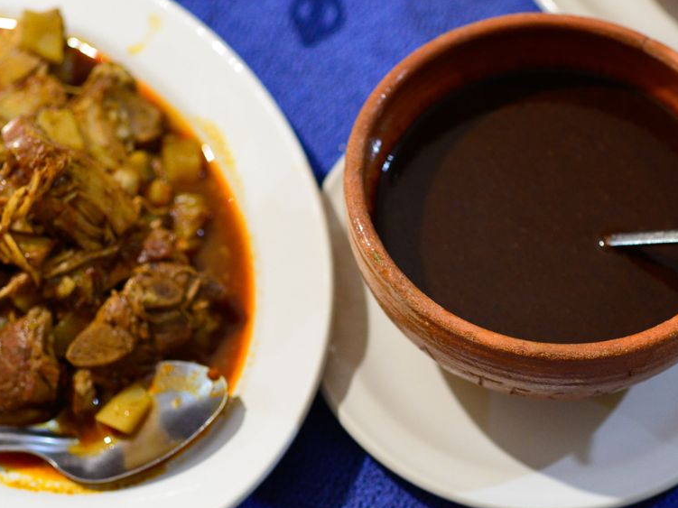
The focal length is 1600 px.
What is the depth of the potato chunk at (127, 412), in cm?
60.5
